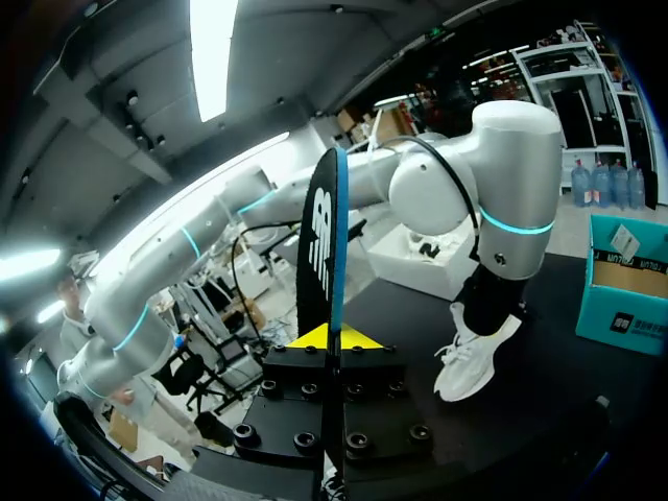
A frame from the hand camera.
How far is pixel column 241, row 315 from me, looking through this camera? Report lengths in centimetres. 225 centimetres
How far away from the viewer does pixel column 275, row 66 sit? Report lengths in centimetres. 265 centimetres
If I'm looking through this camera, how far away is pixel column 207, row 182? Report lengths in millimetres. 4004 millimetres
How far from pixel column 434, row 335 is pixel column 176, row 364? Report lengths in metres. 2.70 metres
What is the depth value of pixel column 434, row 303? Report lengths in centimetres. 63 centimetres
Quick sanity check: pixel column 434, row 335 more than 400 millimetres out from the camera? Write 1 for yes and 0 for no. 1
